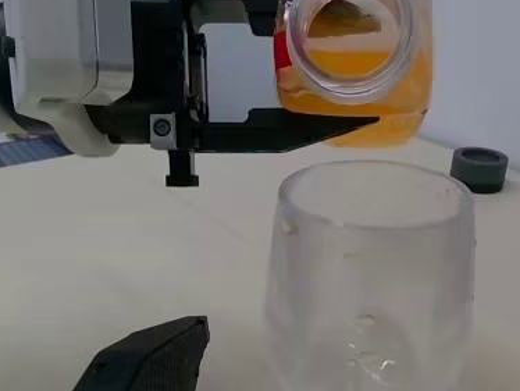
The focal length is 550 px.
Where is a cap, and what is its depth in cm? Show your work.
Pixel: (477, 166)
Opposite edges: (451, 170), (505, 170)
Span in the image = 505 − 451 = 54 px
Actual span ≈ 6.0 cm
Distance from the camera = focal length × actual span ÷ span in the image = 550 × 6.0 ÷ 54 = 61.1 cm
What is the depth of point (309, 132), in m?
0.201
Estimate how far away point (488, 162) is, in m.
0.621
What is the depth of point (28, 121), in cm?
21.3
